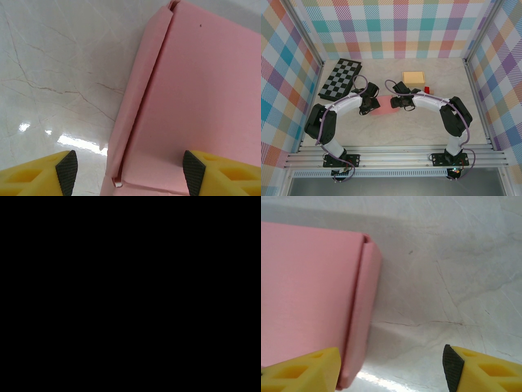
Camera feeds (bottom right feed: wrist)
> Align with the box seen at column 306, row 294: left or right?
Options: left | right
left
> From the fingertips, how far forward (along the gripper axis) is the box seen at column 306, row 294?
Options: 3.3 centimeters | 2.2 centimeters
3.3 centimeters
